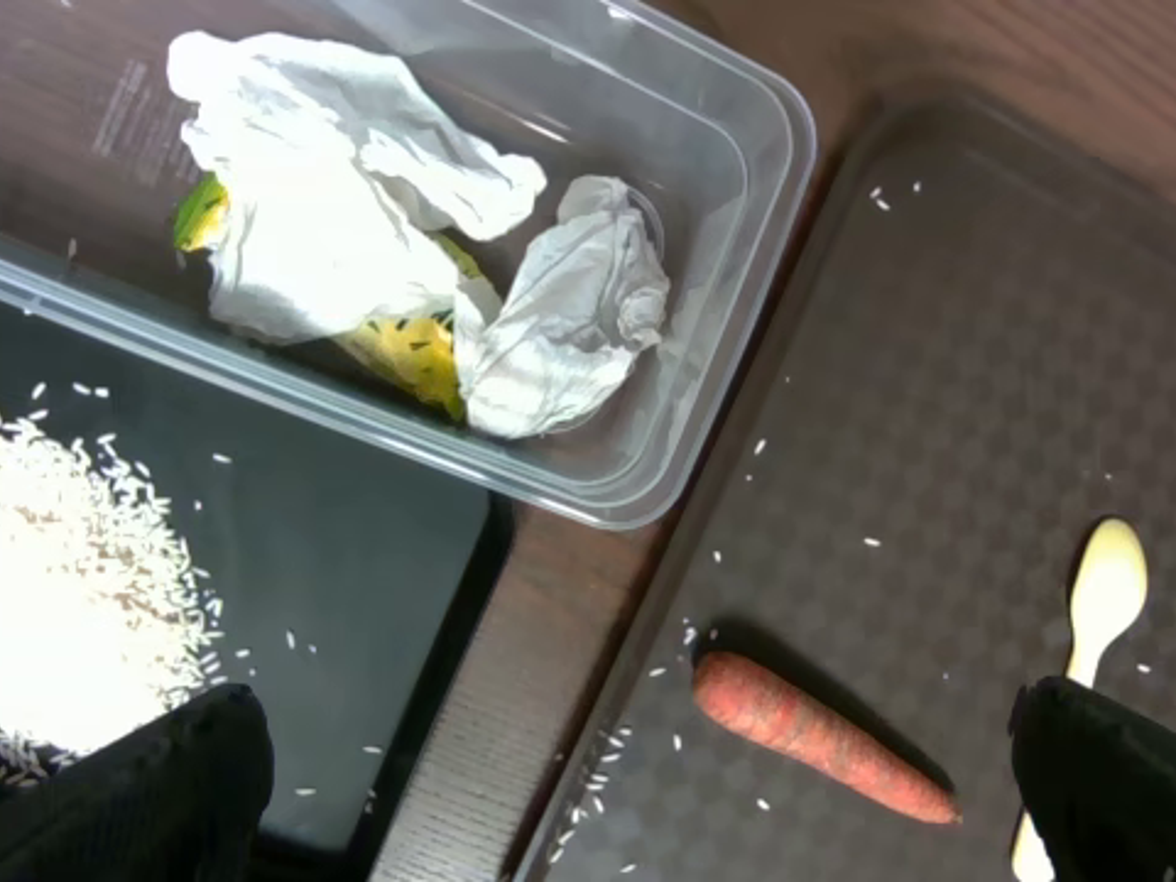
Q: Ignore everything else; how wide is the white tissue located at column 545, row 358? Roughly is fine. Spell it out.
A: Forty-nine millimetres
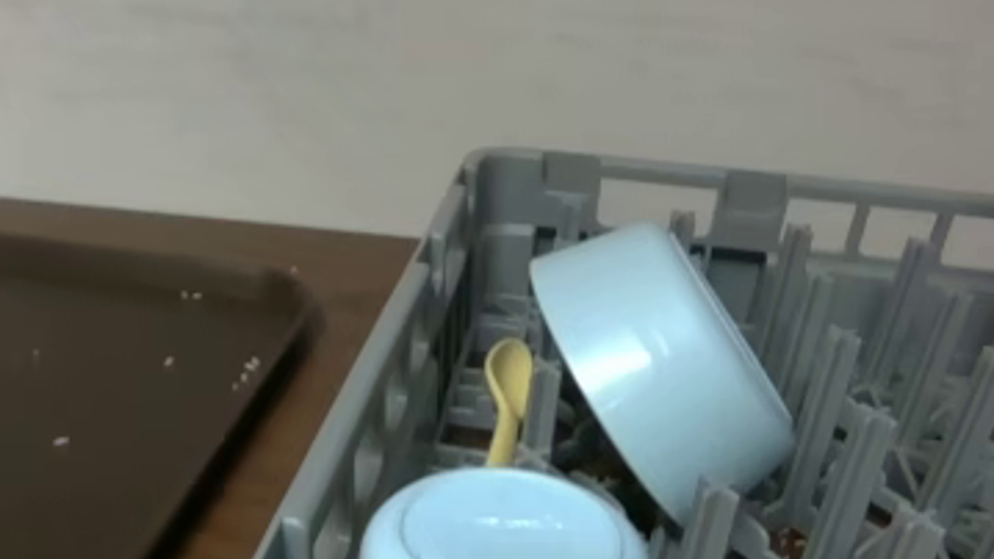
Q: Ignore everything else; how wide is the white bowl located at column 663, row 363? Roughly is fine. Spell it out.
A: Fifty-three millimetres
